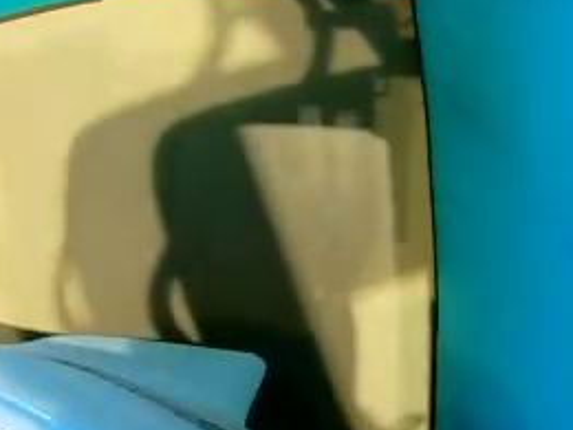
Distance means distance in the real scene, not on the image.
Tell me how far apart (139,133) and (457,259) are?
131 mm

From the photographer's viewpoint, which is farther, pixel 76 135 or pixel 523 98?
pixel 76 135

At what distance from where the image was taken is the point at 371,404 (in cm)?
15.8

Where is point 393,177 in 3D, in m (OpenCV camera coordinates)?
(0.041, -0.015, 0.180)

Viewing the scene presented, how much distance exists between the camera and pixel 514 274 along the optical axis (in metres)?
0.11

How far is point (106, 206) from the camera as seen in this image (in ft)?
0.58

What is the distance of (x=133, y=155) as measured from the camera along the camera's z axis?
0.596ft

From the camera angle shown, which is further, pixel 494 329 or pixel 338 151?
pixel 338 151

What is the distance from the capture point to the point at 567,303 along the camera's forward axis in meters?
0.08

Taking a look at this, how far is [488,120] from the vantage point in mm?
127

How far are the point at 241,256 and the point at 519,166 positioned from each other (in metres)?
0.10

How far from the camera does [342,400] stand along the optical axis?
0.521 feet

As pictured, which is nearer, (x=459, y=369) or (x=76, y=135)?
(x=459, y=369)

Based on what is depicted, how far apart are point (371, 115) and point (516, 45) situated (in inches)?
3.31

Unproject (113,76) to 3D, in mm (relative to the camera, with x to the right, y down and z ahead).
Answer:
(-76, -64, 191)

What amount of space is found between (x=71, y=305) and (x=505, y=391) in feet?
0.51

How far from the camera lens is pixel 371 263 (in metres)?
0.17

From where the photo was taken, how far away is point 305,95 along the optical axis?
18.8 cm

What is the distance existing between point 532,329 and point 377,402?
79 mm

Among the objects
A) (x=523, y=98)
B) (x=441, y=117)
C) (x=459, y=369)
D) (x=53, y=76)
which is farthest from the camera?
(x=53, y=76)

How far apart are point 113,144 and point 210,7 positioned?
7.7cm

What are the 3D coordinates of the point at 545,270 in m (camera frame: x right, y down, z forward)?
(0.058, 0.010, 0.093)

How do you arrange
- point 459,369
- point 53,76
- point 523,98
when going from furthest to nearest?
point 53,76
point 459,369
point 523,98
